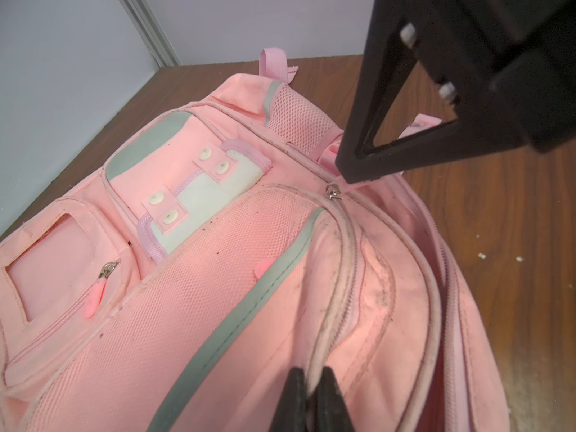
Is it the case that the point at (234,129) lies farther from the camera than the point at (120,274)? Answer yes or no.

yes

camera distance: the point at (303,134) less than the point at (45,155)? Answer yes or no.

yes

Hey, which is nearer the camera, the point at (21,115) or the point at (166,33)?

the point at (21,115)

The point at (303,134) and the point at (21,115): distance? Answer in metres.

0.435 metres

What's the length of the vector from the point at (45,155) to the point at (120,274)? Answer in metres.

0.343 metres

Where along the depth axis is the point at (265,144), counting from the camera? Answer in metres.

0.245 metres

